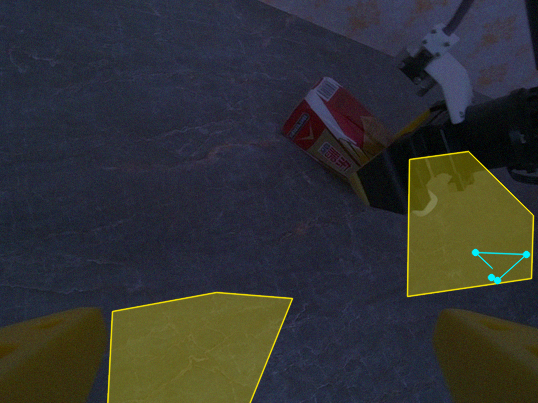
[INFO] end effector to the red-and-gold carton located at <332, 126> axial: 10.1 inches.
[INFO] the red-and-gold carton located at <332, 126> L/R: Right.
